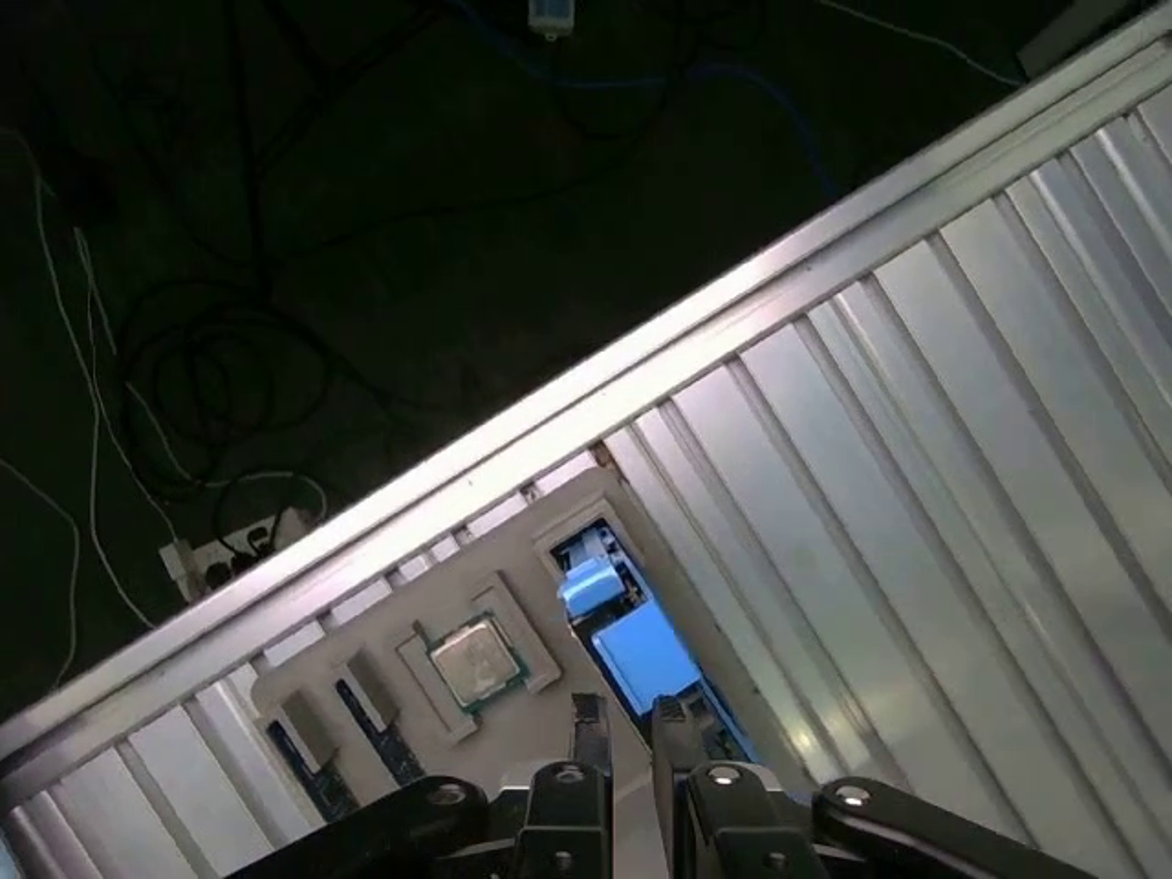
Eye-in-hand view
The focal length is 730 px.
Would you mind estimating how wide the processor chip near (x=473, y=660) is? Use a full sentence. The true width of the processor chip near (x=473, y=660) is 3.3 centimeters.
Tell me how far into the scene the processor chip near (x=473, y=660) sits, measured from the camera. Use a full sentence. Seen from the camera, the processor chip near (x=473, y=660) lies at a depth of 33.7 centimeters.
